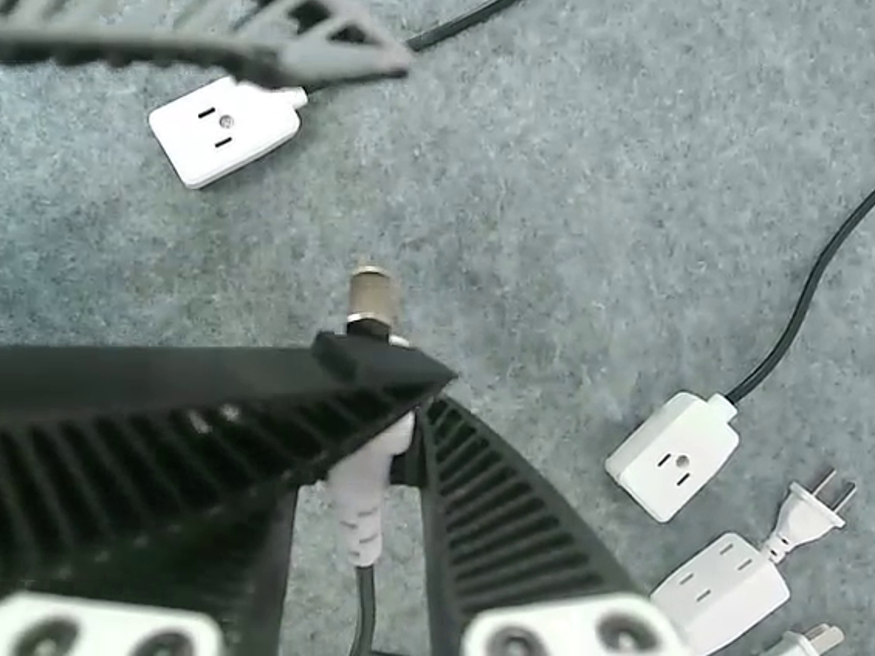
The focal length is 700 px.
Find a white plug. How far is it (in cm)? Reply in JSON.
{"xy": [226, 123], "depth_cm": 25.7}
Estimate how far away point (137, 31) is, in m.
0.061
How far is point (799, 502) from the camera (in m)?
0.307
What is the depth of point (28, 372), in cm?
7.1
